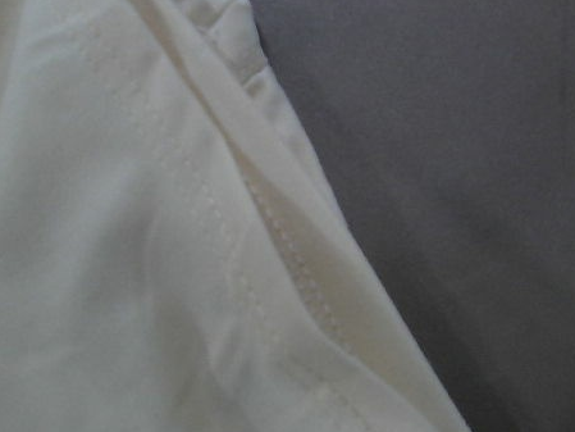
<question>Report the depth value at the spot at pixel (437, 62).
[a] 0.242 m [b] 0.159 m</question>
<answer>b</answer>
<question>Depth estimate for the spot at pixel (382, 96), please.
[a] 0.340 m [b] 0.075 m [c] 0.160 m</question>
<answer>c</answer>
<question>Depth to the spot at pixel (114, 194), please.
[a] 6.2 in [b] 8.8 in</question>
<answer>a</answer>
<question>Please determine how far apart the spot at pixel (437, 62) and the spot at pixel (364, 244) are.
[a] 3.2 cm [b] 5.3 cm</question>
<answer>b</answer>
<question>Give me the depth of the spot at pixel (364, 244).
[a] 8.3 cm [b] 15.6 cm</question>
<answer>b</answer>
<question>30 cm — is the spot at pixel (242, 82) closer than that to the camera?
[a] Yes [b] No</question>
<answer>a</answer>
